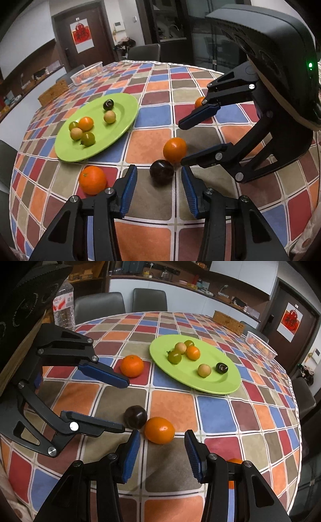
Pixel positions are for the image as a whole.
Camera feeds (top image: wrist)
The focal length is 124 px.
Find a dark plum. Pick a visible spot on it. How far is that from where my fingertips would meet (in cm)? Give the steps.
Where the fingertips would meet: at (158, 168), depth: about 13.1 cm
Dark plum: at (161, 172), depth: about 13.6 cm
Forward = object depth - fingertip depth = 13.6 - 13.1 = 0.5 cm
Right of the fingertips: about 0.3 cm
Down from the fingertips: about 0.5 cm
Distance = sqrt(forward^2 + right^2 + down^2) = sqrt(0.5^2 + 0.3^2 + 0.5^2) = 0.8 cm
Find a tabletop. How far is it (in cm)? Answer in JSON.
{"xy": [148, 201], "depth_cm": 13.3}
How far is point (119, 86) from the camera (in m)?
0.409
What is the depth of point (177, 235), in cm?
9.9
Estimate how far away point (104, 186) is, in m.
0.142
